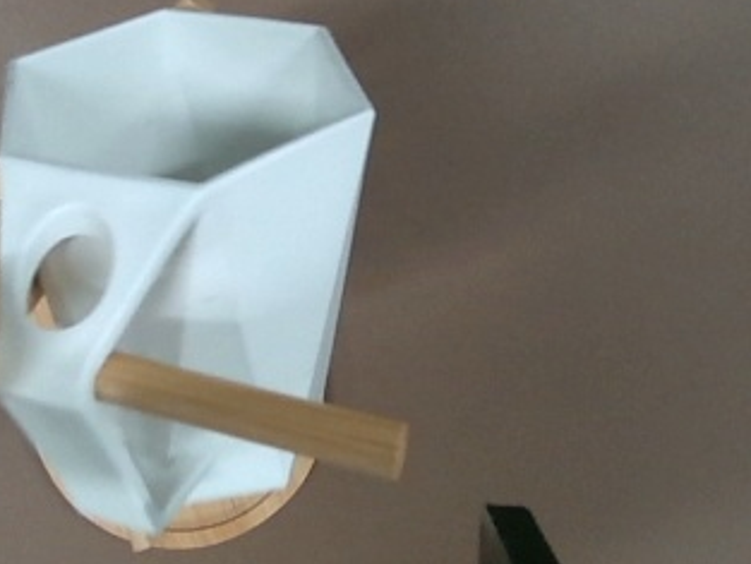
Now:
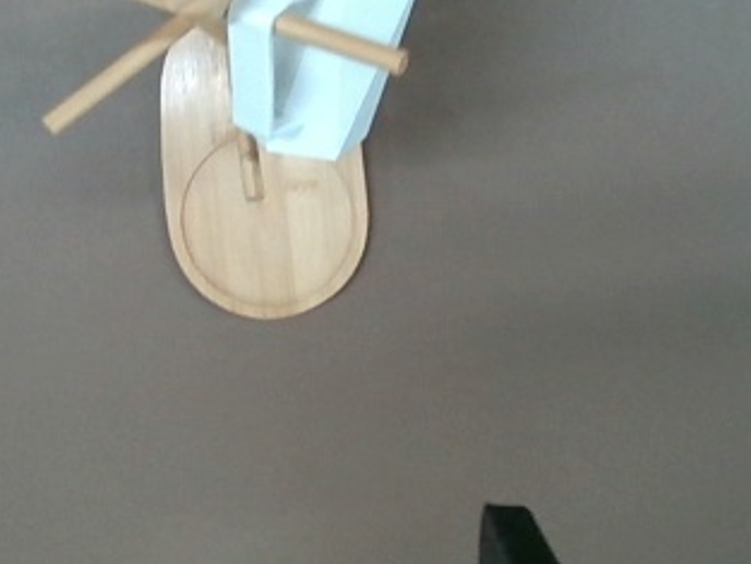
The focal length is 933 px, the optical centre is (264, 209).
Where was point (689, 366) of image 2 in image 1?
out of view
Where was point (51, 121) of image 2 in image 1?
out of view
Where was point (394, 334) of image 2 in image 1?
[389, 514]
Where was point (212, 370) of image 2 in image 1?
out of view
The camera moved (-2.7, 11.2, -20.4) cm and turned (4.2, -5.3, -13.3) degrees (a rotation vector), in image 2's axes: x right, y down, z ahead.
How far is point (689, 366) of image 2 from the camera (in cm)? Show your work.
Same point in image 1: out of view, so can't triangulate
Depth ≈ 63.5 cm
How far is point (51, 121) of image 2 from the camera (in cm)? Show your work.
Same point in image 1: out of view, so can't triangulate
Depth ≈ 38.2 cm
